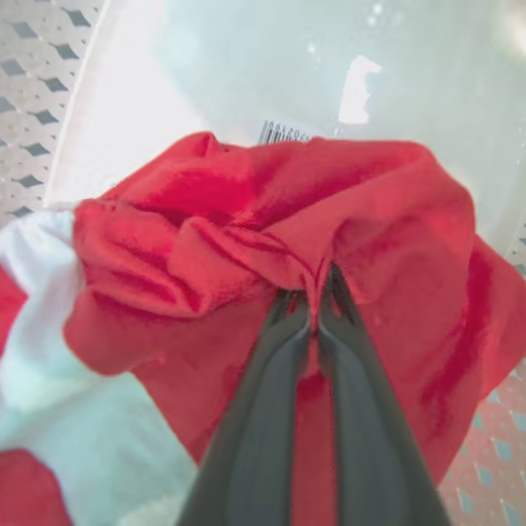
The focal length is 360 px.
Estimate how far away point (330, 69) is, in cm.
16.2
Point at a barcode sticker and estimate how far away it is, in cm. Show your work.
Position in the image: (278, 130)
Endpoints: (260, 131), (310, 131)
Size in pixels = 310 - 260 = 50 px
Physical size ~ 2.3 cm
Depth = focal length * physical size / size in pixels = 360 * 2.3 / 50 = 16.6 cm
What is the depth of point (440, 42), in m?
0.161
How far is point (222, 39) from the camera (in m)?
0.157
